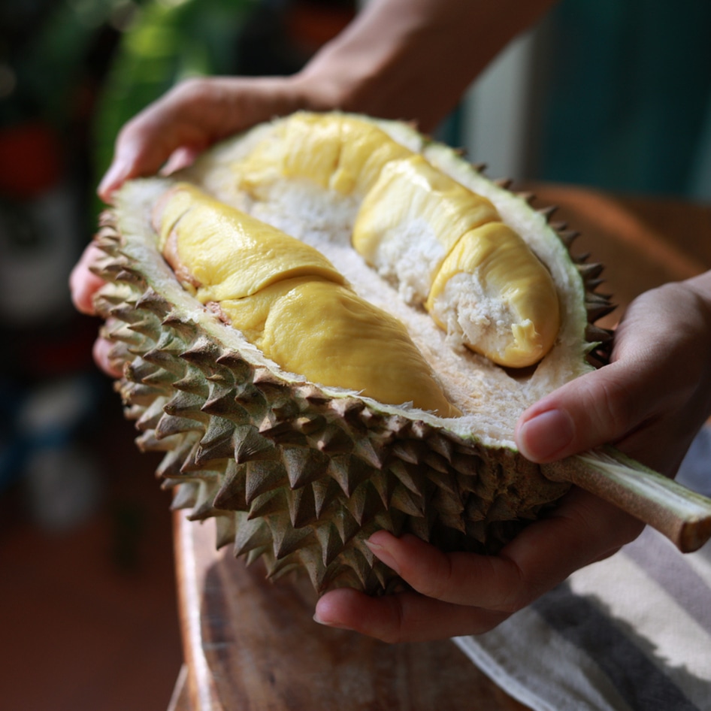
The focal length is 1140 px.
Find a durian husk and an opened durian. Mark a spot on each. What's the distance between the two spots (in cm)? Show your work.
Durian husk: pixel (313, 431), depth ≈ 44.4 cm
Opened durian: pixel (340, 342), depth ≈ 46.2 cm
Difference in the image plane ≈ 3.7 cm
Depth difference = 46.2 − 44.4 = 1.8 cm
Distance = √(difference in the image plane² + depth difference²) = √(3.7² + 1.8²) = 4.1 cm
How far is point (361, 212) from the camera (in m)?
0.565
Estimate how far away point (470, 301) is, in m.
0.505
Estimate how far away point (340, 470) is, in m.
0.447
